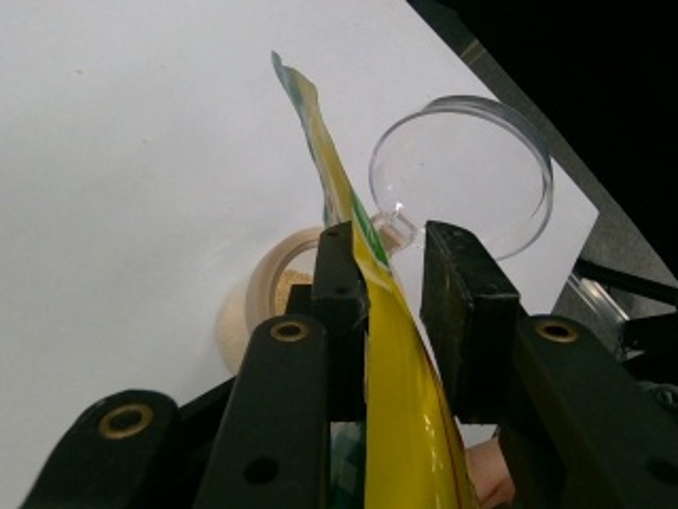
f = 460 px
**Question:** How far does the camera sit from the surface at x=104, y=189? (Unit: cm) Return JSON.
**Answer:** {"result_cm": 27.7}

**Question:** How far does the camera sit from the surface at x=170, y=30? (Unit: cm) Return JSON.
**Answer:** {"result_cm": 32.3}

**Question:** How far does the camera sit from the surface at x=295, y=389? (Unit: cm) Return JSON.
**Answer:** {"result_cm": 6.2}

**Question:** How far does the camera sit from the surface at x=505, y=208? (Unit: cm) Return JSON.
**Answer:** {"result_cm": 19.8}

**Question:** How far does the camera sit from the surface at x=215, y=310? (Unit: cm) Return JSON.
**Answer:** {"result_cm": 28.4}

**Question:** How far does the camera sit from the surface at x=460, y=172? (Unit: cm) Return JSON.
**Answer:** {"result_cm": 19.9}

